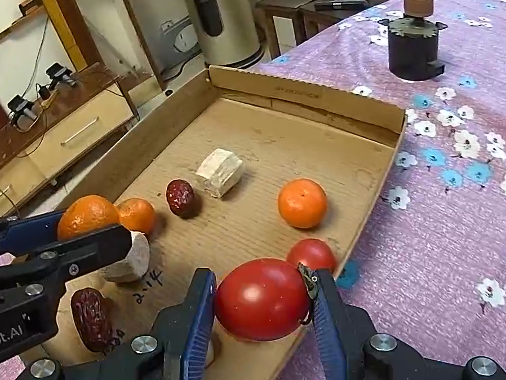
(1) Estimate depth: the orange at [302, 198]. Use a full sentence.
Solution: The camera sees the orange at [302, 198] at a depth of 22.5 centimetres.
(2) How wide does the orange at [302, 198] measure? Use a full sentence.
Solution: Width-wise, the orange at [302, 198] comes in at 3.3 centimetres.
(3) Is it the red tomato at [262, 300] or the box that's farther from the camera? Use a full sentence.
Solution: Comparing the box and the red tomato at [262, 300], the more distant object is the box.
